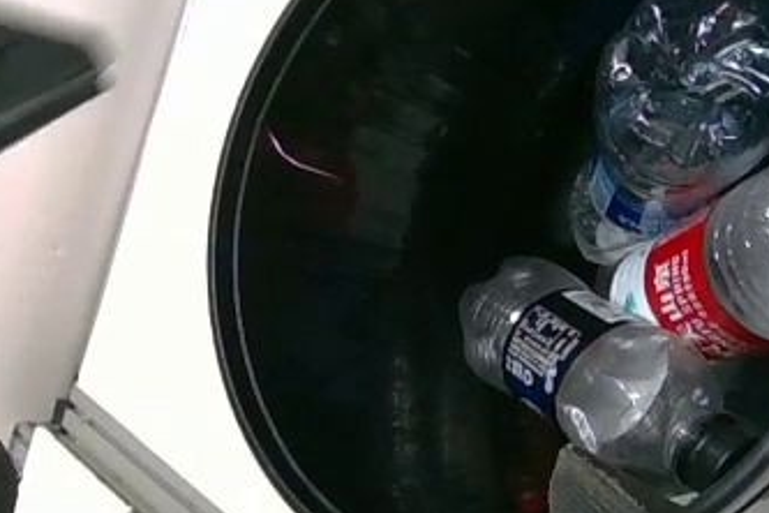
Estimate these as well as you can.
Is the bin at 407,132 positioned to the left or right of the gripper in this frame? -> The bin at 407,132? right.
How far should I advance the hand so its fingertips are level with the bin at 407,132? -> Around 24.1 cm to go.
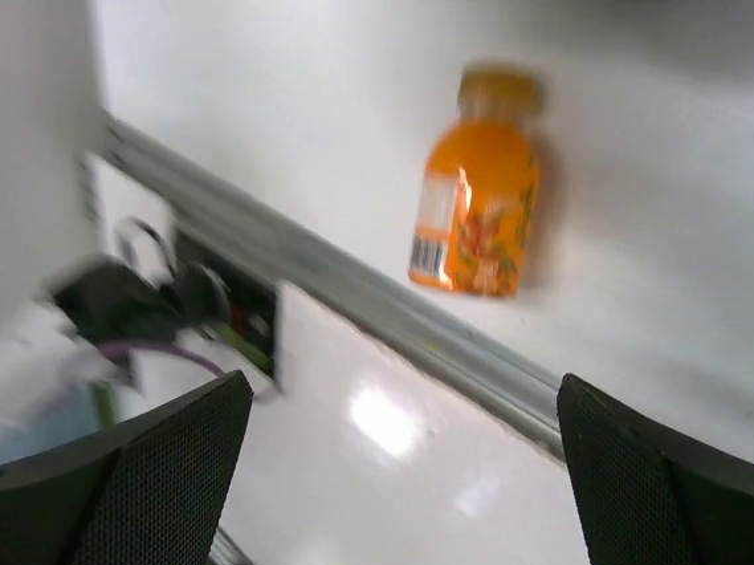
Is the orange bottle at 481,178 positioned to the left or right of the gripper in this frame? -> The orange bottle at 481,178? right.
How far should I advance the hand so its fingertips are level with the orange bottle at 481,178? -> Around 13.6 cm to go.
